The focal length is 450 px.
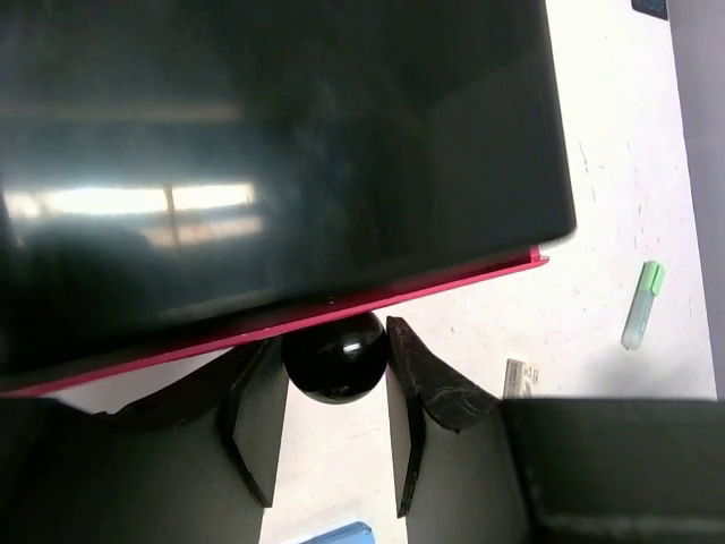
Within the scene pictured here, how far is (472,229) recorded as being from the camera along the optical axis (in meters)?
0.12

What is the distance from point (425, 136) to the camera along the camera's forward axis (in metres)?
0.11

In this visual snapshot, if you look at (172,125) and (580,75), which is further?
(580,75)

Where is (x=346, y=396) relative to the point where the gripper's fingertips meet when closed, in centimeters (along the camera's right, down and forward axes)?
(0.3, 1.6, -2.7)

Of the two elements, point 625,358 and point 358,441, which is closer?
point 358,441

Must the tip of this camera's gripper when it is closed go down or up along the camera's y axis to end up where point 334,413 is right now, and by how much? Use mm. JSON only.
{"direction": "down", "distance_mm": 76}

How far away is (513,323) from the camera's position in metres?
0.41

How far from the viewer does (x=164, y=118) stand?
77mm

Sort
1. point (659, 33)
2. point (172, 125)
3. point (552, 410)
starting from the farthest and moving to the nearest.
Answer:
1. point (659, 33)
2. point (172, 125)
3. point (552, 410)

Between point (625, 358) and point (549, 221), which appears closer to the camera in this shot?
point (549, 221)

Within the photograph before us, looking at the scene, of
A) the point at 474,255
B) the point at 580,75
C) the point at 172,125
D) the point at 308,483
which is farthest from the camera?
the point at 580,75

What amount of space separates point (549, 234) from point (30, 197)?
0.13 m

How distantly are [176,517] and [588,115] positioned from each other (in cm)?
56.3

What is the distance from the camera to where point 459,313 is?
371 mm

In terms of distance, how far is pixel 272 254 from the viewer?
87mm

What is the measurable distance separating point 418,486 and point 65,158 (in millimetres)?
77

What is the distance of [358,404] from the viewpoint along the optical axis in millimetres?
314

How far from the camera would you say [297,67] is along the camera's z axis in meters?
0.09

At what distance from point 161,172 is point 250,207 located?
17 mm

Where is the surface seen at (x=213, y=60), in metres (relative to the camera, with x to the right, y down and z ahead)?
(-0.025, -0.039, 0.080)

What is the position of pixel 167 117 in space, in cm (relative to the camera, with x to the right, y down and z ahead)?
(-3.3, -2.8, 7.8)

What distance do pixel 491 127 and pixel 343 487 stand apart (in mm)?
266

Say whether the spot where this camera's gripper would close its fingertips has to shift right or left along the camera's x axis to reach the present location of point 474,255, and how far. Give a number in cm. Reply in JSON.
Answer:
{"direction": "right", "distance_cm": 3.7}

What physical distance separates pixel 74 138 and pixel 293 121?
0.04m

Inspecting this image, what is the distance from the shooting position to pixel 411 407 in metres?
0.08

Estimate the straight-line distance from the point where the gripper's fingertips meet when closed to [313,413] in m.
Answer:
0.16

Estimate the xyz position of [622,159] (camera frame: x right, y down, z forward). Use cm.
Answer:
(32.5, -14.2, 53.4)
